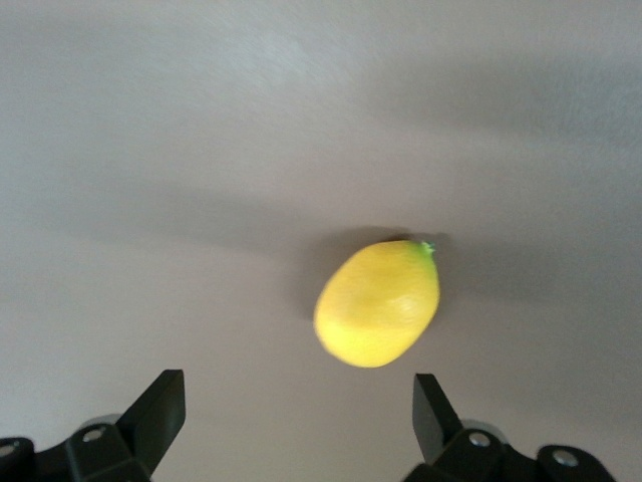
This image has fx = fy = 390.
Which is at a greater distance from the camera, the lemon @ (378, 304) or the surface at (445, 410)? The lemon @ (378, 304)
Which is at a greater distance from the camera, the surface at (330, 103) or the surface at (260, 221)? The surface at (260, 221)
Which is at a greater distance from the camera, the surface at (549, 380) or the surface at (261, 93)? The surface at (549, 380)
Which is at a greater distance from the camera, the surface at (90, 277) or the surface at (538, 328)? The surface at (90, 277)
How far is it from the surface at (538, 328) over to the lemon @ (378, 304)? Answer in cm. 12.3 centimetres
Give an estimate of the distance between the surface at (549, 380) and the surface at (260, 221). Answer in cm. 23.1 centimetres
